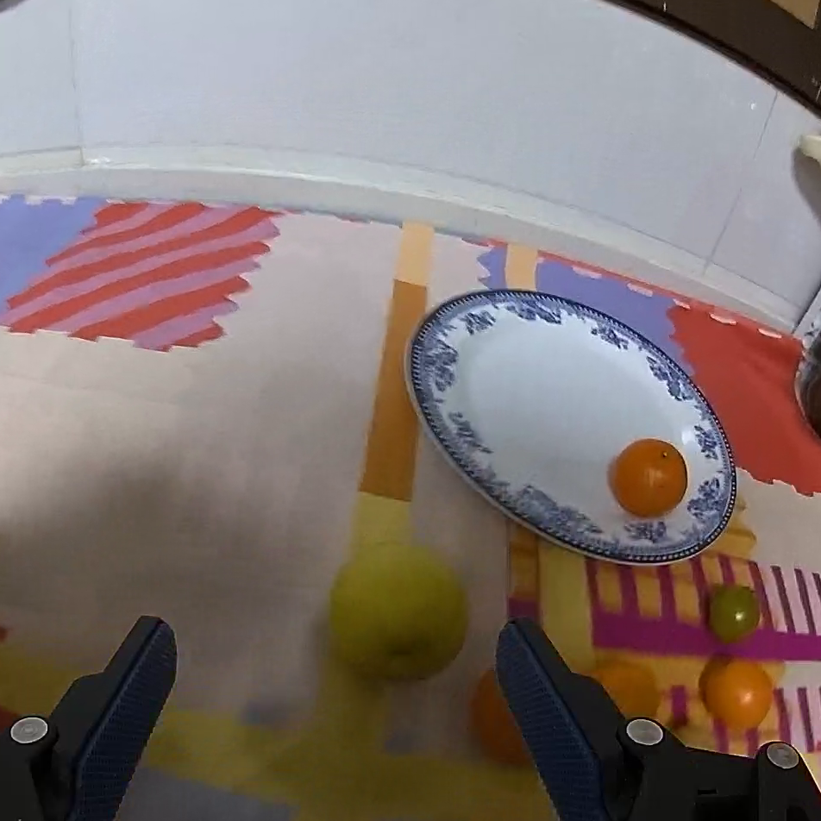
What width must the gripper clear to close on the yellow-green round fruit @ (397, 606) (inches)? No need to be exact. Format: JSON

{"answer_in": 2}

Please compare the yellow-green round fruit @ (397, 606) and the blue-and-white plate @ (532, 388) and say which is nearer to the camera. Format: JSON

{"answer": "yellow-green round fruit"}

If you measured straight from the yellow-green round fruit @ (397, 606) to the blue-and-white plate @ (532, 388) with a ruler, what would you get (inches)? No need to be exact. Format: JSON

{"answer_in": 8}

